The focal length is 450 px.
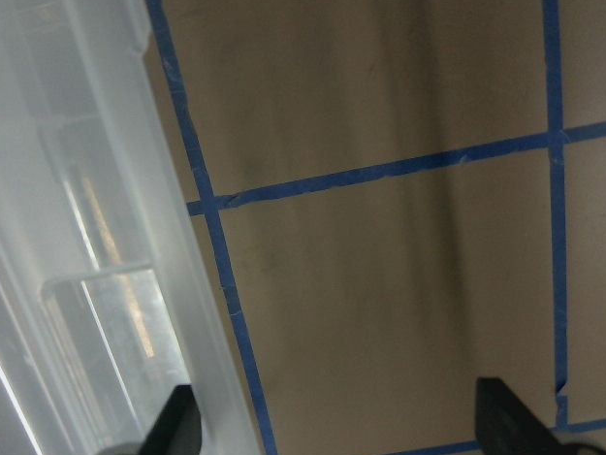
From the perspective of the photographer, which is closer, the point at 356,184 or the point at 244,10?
the point at 244,10

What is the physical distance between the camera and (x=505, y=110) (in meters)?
0.294

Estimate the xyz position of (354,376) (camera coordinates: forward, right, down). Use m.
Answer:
(0.350, 0.040, 0.116)

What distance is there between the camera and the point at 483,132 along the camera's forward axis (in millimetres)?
298

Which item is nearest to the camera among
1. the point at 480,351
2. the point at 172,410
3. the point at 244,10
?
the point at 172,410

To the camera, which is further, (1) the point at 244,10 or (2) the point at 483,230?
(2) the point at 483,230

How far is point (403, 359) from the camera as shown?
34.5 cm

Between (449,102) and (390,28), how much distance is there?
0.060m

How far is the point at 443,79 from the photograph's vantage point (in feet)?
0.945

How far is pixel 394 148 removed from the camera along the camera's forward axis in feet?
0.985

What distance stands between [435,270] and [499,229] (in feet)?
0.172

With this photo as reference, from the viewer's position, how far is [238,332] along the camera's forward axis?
1.106 ft

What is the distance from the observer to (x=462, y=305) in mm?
333

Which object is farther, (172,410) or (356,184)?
(356,184)

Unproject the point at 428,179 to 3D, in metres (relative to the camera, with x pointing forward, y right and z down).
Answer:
(0.306, 0.085, -0.032)

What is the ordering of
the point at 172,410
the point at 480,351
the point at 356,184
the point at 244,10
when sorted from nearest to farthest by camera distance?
the point at 172,410 → the point at 244,10 → the point at 356,184 → the point at 480,351

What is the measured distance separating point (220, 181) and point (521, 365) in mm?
267

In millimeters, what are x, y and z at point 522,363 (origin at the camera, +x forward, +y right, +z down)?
(347, 169, 105)

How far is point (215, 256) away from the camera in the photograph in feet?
1.051

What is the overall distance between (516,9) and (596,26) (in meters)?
0.053

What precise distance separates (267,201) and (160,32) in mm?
125

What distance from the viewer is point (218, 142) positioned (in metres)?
0.298

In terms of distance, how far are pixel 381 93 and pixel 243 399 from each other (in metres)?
0.249
